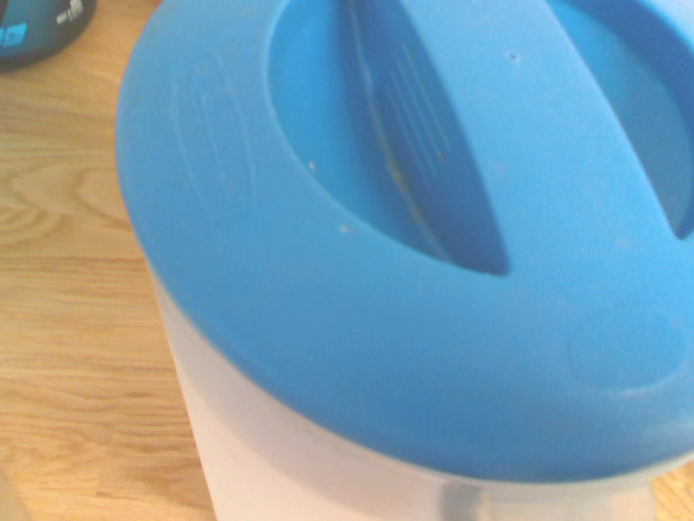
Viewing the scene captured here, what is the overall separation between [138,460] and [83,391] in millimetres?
45

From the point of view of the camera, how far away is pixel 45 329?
0.356 metres

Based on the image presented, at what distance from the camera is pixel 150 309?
0.369 metres

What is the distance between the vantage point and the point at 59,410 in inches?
13.17

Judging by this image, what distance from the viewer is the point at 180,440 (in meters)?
0.334

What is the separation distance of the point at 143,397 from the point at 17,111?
20.8 cm

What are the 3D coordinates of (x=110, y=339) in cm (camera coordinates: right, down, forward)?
(-12.0, 4.0, 35.7)

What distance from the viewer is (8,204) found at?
393 millimetres

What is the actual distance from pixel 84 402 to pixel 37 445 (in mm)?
27

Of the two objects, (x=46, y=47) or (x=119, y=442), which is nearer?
(x=119, y=442)

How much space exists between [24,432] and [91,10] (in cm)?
28.4

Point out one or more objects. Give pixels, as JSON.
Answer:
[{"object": "blue lid", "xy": [409, 209]}]

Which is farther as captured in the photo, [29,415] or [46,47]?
[46,47]

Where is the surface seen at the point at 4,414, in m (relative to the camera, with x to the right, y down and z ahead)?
(-0.160, 0.072, 0.330)

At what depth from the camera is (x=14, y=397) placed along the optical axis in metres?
0.335

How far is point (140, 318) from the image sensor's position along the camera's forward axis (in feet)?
1.199

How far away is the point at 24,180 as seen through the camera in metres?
0.403
